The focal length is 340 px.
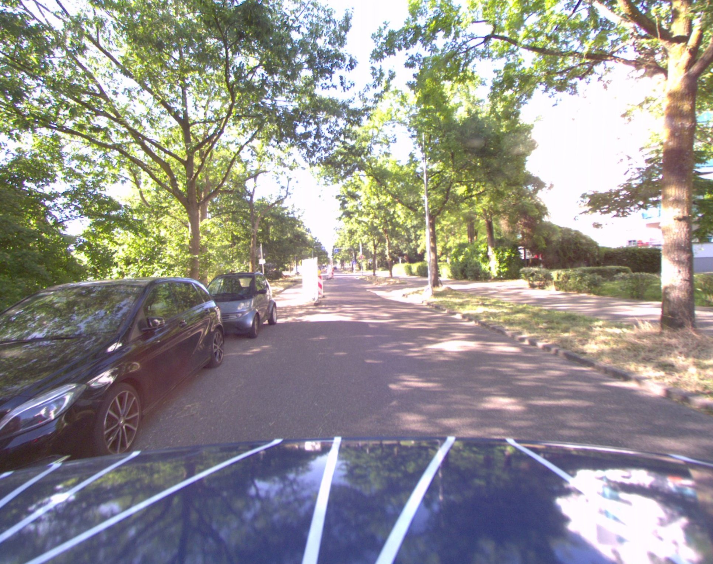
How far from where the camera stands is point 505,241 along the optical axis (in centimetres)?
2359

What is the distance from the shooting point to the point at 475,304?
13.1 metres

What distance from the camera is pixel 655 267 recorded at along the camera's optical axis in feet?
73.4

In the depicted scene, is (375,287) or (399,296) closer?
(399,296)

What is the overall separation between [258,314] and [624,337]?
7.57m

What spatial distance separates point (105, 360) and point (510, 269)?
2327 cm

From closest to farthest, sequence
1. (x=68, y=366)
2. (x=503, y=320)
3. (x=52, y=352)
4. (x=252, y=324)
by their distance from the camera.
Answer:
1. (x=68, y=366)
2. (x=52, y=352)
3. (x=252, y=324)
4. (x=503, y=320)

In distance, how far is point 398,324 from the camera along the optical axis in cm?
981

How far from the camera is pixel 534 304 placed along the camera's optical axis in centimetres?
1269

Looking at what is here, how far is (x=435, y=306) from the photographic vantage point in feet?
43.0

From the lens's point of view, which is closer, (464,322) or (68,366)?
(68,366)

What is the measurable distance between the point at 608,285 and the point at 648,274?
8.43 metres

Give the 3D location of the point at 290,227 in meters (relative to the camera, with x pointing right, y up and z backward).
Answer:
(-6.77, 5.65, -34.05)

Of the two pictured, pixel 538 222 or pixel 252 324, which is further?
pixel 538 222

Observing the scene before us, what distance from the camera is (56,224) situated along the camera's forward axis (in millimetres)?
7658

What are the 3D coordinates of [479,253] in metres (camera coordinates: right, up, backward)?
(8.72, 2.04, -24.30)

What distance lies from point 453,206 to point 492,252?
6.74 meters

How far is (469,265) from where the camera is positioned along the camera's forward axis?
25.9m

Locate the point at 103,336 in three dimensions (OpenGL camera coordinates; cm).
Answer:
(-252, -54, -323)

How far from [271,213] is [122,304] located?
2684cm

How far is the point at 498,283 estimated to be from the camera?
22210 mm

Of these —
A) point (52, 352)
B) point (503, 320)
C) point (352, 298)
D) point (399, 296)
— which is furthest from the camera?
point (399, 296)

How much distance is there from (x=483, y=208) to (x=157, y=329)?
2146 centimetres
